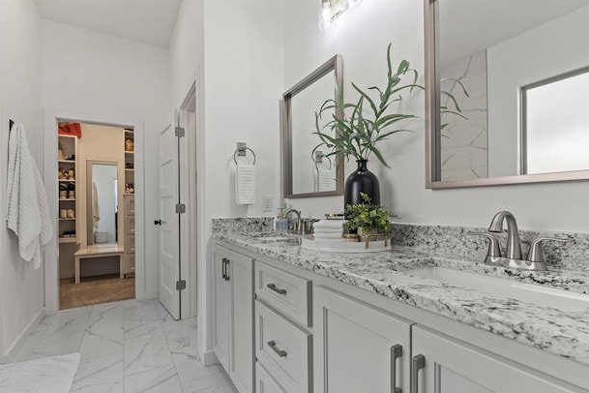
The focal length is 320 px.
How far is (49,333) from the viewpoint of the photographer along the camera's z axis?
2575 mm

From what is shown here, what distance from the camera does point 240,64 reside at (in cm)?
222

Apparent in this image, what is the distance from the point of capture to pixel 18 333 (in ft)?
7.58

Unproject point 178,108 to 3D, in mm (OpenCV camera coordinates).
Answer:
(-1118, -843, 3070)

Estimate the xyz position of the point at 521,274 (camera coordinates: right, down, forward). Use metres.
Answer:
(0.61, 0.21, 0.85)

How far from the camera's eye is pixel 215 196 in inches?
83.0

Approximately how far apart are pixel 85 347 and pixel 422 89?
2.74 metres

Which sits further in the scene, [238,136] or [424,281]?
[238,136]

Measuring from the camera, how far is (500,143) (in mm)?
1067

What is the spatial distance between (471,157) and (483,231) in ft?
0.88

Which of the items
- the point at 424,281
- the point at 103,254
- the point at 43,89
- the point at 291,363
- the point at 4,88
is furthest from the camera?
the point at 103,254

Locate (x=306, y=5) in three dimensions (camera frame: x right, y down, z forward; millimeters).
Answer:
(77, -1268, 2121)

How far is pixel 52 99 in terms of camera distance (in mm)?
3122

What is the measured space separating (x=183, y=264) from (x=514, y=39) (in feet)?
8.98

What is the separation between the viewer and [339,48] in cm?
181

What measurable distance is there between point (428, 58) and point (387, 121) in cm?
30

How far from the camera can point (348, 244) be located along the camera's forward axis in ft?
4.08

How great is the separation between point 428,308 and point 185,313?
2734 mm

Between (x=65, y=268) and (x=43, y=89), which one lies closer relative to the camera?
(x=43, y=89)

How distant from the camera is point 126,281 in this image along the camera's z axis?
14.3 feet

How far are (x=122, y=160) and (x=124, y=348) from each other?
11.7 ft

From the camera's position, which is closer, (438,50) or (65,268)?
(438,50)

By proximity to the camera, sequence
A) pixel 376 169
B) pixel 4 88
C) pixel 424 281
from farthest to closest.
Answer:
pixel 4 88
pixel 376 169
pixel 424 281
